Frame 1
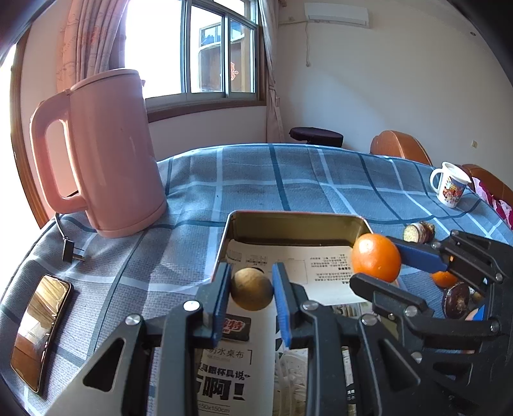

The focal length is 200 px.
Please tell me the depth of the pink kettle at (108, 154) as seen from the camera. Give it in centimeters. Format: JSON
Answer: {"result_cm": 19.3}
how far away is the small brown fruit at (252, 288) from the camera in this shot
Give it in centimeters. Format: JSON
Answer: {"result_cm": 10.4}
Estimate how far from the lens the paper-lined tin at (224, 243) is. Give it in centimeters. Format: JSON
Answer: {"result_cm": 17.3}
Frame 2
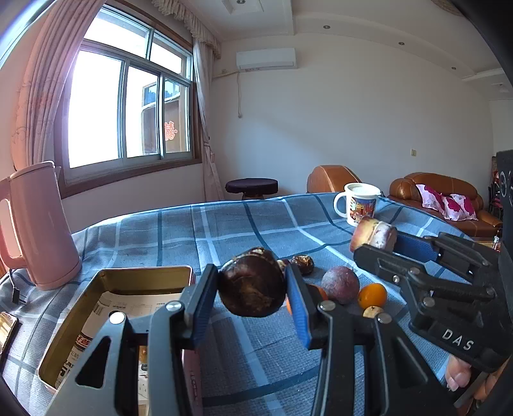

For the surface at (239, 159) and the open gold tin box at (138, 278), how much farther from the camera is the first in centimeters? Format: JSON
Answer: {"result_cm": 232.6}
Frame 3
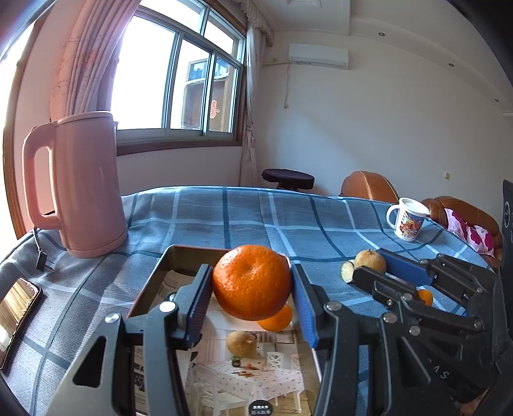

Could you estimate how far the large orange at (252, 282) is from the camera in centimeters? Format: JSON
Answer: {"result_cm": 9.8}
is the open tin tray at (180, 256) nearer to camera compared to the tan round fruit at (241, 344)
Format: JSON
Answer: {"result": false}
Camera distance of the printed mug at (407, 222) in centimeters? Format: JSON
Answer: {"result_cm": 39.3}
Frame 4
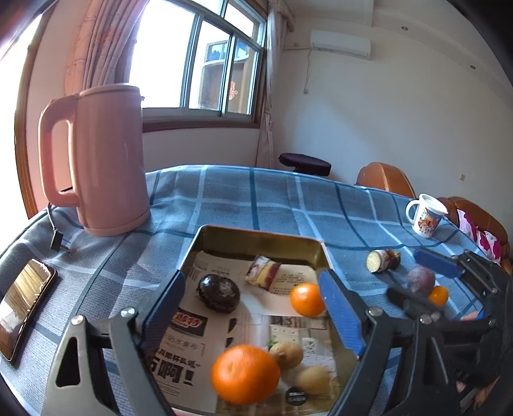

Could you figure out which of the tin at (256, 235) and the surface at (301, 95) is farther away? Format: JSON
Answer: {"result": "surface at (301, 95)"}
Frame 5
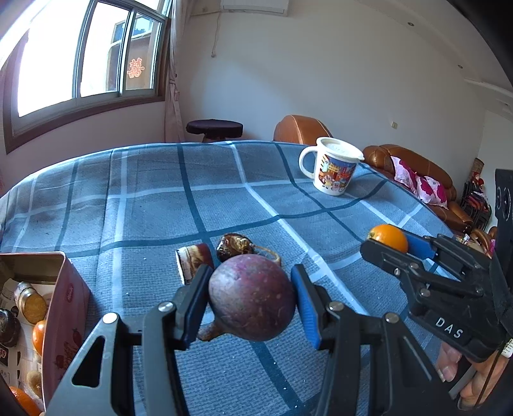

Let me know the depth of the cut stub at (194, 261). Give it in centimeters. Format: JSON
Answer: {"result_cm": 15.6}
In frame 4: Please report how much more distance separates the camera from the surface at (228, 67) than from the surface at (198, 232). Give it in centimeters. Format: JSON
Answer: {"result_cm": 120.2}
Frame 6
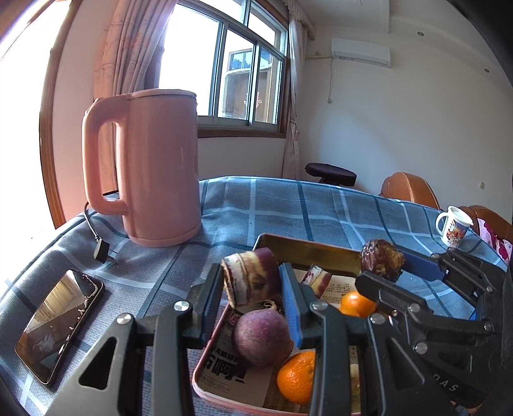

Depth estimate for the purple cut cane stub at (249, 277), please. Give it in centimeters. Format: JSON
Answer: {"result_cm": 10.3}
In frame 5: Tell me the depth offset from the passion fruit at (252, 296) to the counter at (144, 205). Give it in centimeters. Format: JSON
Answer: {"result_cm": 16.6}
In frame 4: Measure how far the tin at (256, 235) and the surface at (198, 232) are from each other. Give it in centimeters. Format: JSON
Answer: {"result_cm": 6.9}
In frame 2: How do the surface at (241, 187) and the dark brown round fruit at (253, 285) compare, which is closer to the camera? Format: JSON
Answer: {"result": "dark brown round fruit at (253, 285)"}
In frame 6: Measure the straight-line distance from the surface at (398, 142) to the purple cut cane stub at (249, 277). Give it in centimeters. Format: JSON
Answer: {"result_cm": 266.0}
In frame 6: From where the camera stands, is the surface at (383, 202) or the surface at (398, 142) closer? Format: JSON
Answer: {"result": "surface at (383, 202)"}
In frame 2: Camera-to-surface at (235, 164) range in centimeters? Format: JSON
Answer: {"result_cm": 258.5}
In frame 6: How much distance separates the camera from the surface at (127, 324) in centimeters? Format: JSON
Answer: {"result_cm": 6.1}
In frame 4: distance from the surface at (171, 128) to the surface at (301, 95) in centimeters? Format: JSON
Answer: {"result_cm": 184.5}
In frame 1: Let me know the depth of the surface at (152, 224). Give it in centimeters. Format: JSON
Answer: {"result_cm": 26.0}
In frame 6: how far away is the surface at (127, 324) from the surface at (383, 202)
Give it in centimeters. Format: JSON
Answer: {"result_cm": 54.0}
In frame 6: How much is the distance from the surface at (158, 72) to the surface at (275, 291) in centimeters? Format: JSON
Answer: {"result_cm": 115.4}
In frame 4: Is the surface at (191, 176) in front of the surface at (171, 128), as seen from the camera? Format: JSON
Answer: {"result": true}
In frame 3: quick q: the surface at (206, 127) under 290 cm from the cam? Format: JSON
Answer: {"result": true}
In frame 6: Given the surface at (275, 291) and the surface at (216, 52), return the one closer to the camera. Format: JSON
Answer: {"result": "surface at (275, 291)"}
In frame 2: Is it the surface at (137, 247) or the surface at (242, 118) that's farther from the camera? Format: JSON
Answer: {"result": "surface at (242, 118)"}
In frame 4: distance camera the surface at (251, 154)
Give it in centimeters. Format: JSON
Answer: {"result_cm": 228.2}
